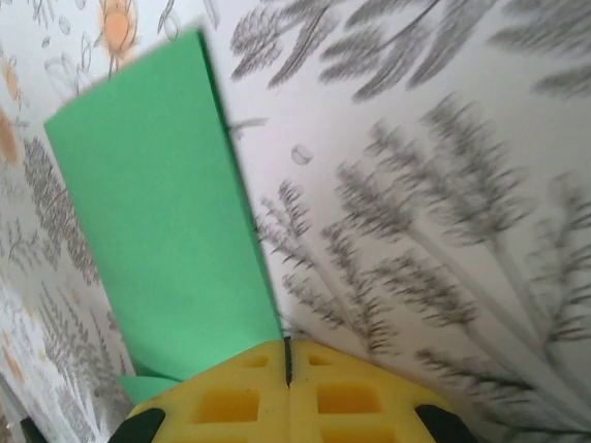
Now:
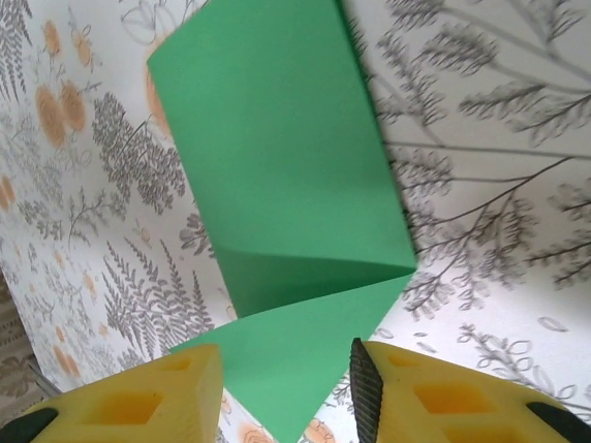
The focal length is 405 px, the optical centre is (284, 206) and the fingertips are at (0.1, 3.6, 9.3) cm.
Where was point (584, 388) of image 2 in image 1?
out of view
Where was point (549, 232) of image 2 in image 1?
out of view
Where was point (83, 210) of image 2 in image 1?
[19, 240]
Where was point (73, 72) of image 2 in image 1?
[3, 100]
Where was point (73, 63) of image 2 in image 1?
[3, 91]
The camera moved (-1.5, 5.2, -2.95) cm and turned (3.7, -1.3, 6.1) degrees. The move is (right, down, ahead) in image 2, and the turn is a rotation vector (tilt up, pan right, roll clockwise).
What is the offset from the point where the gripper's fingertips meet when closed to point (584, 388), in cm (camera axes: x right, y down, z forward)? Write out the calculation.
Same point in image 1: out of view, so can't triangulate
Estimated depth ~ 9.9 cm
Right of the camera = (x - centre x) * depth / focal length = (584 - 284) * 9.9 / 405 = 7.3 cm
Down from the camera = (y - centre y) * depth / focal length = (388 - 206) * 9.9 / 405 = 4.4 cm
Offset = (right, down, depth) - fingertips = (7.3, 4.4, 9.9) - (0.1, 3.6, 9.3) = (7.2, 0.8, 0.6) cm
Between the fingers? no
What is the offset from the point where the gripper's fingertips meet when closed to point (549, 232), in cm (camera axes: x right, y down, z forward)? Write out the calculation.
Same point in image 1: out of view, so can't triangulate
Estimated depth ~ 9.3 cm
Right of the camera = (x - centre x) * depth / focal length = (549 - 284) * 9.3 / 405 = 6.1 cm
Down from the camera = (y - centre y) * depth / focal length = (232 - 206) * 9.3 / 405 = 0.6 cm
Offset = (right, down, depth) - fingertips = (6.1, 0.6, 9.3) - (0.1, 3.6, 9.3) = (6.0, -3.0, 0.0) cm
Between the fingers? no
